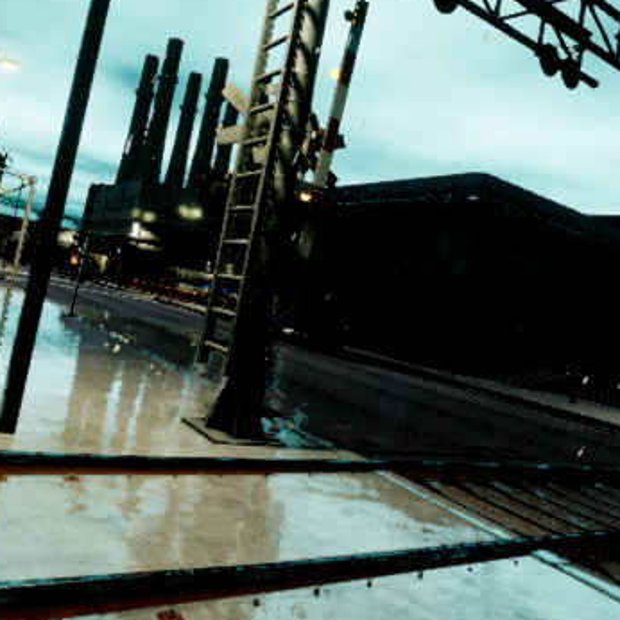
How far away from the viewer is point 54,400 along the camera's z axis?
24.7 feet

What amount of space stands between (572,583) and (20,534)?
4541 mm

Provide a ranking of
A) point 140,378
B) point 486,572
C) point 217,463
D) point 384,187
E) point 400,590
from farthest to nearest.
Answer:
point 384,187
point 140,378
point 217,463
point 486,572
point 400,590

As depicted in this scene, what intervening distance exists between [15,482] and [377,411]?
10.8 meters

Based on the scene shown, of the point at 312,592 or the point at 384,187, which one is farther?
the point at 384,187

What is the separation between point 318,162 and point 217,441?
17.0ft

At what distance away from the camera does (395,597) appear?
14.4 feet

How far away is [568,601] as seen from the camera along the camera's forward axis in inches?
202

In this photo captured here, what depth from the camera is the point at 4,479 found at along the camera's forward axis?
463 centimetres

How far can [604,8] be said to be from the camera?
37.3 feet

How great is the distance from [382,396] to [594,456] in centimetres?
530

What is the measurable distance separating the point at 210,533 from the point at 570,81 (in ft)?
41.3

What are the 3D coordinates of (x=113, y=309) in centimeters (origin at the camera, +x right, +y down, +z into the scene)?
(-1109, -12, 3098)

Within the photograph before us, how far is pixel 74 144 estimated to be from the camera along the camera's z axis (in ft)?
18.8

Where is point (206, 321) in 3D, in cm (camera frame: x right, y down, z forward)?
(-147, 13, 783)

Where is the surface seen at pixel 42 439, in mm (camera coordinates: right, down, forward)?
(-2820, 1336, 5838)

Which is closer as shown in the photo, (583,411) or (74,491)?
(74,491)

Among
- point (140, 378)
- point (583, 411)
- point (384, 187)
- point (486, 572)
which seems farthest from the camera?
point (384, 187)

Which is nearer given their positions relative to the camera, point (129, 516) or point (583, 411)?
point (129, 516)

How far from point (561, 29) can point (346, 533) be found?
9.80 m

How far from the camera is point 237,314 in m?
7.21

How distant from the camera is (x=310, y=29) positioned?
25.1 ft

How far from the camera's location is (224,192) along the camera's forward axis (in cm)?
801
